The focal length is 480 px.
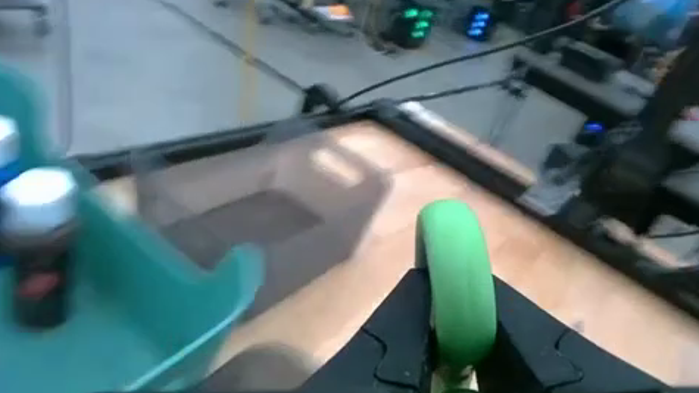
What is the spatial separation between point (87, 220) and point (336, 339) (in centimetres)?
19.5

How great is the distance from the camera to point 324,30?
4551 mm

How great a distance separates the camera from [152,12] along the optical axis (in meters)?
3.512

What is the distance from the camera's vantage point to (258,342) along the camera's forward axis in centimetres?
35.5

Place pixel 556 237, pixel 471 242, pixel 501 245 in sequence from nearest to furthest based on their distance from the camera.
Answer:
pixel 471 242 < pixel 501 245 < pixel 556 237

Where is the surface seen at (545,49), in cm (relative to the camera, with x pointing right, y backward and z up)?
(45.2, -105.9, 34.0)

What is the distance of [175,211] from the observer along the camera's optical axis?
0.338 m

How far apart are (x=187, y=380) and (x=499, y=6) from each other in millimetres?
5878

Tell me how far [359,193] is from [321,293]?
111 millimetres

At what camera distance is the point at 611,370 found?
2.27 inches

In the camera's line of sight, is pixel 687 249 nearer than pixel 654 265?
No

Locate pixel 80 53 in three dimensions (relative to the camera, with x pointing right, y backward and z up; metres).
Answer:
(-1.401, -2.646, 0.748)

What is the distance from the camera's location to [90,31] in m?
2.914

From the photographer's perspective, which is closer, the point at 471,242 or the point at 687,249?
the point at 471,242

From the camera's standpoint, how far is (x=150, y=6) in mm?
3622

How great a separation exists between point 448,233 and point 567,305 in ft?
1.665

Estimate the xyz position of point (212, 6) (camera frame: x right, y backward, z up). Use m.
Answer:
(-1.110, -4.046, 1.557)

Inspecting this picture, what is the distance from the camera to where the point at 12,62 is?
2359 millimetres

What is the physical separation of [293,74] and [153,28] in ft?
3.053

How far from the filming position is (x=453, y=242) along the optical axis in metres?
0.078

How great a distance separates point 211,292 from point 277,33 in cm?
406.2

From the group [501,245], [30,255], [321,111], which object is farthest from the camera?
[321,111]

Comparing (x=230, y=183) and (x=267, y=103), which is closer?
(x=230, y=183)
